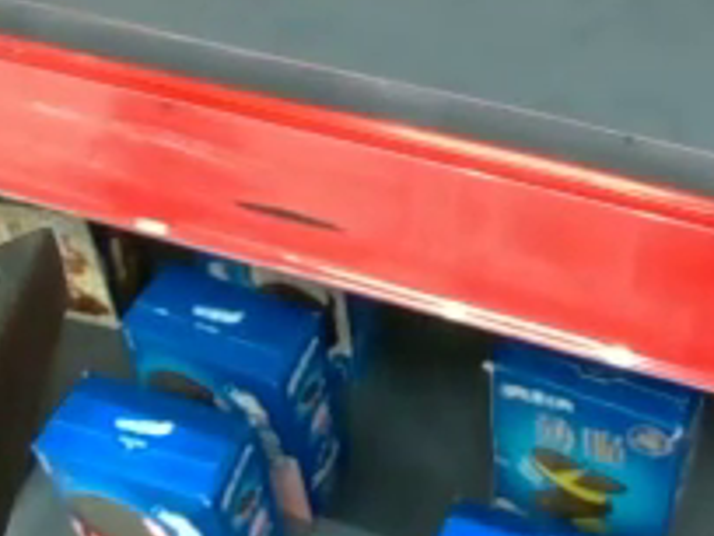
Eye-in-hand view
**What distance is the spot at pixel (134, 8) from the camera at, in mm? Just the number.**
286

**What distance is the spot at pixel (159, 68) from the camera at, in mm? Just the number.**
279

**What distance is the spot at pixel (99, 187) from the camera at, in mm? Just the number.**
290

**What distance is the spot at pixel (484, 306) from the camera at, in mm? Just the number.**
258

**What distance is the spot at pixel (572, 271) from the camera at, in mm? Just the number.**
244

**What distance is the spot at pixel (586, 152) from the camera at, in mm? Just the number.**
242

